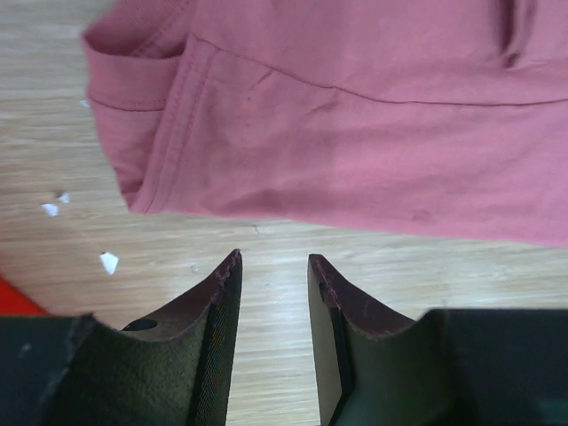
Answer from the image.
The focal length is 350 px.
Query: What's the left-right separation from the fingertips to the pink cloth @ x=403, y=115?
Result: right: 5.6 cm
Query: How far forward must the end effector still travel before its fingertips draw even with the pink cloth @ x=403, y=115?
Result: 5.0 cm
